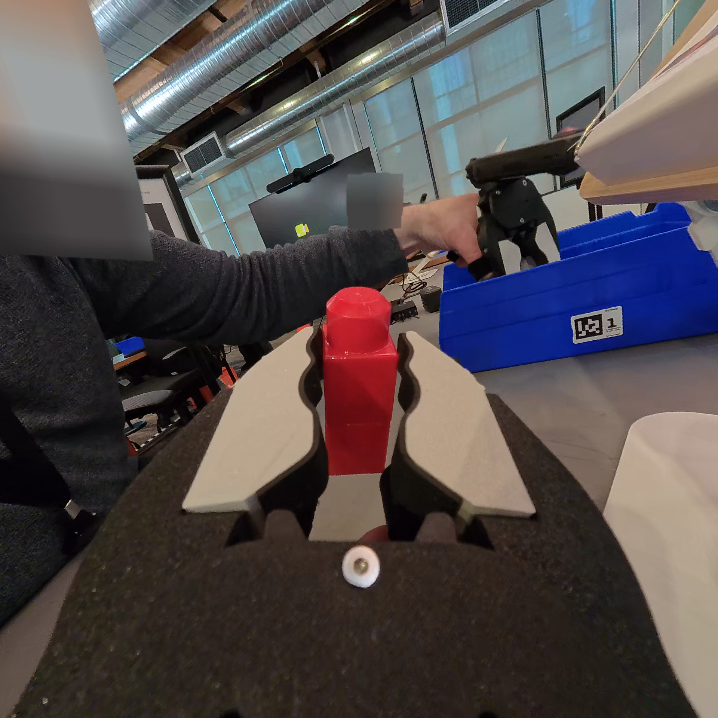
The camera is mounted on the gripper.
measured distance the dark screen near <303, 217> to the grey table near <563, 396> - 3.99 metres
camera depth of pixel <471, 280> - 0.48 metres
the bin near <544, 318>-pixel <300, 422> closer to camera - pixel <300, 422>
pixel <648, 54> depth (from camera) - 3.27 metres
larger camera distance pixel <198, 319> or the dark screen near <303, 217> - the dark screen near <303, 217>
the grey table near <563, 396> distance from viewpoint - 0.26 metres
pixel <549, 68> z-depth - 3.69 metres
